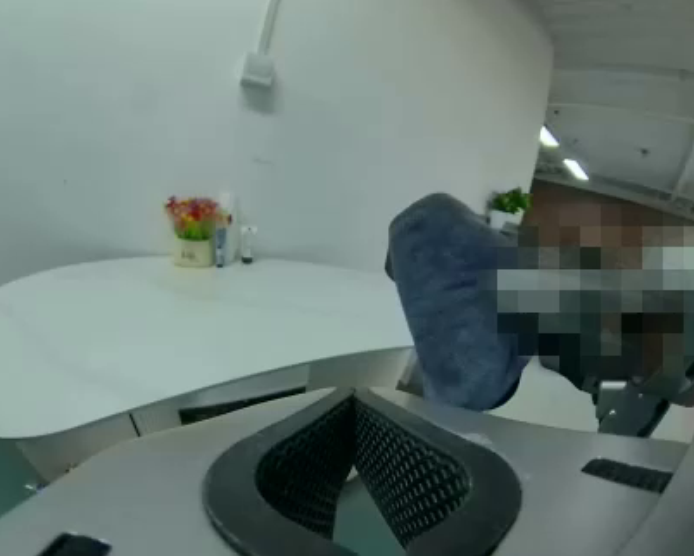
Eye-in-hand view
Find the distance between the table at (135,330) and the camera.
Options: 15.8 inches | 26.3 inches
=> 15.8 inches
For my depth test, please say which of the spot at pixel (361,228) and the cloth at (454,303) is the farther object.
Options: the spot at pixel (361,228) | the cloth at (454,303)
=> the spot at pixel (361,228)
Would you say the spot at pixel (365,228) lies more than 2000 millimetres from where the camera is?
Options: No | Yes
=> No
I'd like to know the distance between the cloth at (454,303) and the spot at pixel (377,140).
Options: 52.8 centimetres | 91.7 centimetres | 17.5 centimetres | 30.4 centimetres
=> 91.7 centimetres
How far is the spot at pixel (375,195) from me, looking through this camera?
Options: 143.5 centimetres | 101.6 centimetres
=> 101.6 centimetres
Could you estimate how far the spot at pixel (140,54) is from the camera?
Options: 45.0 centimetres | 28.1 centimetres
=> 45.0 centimetres
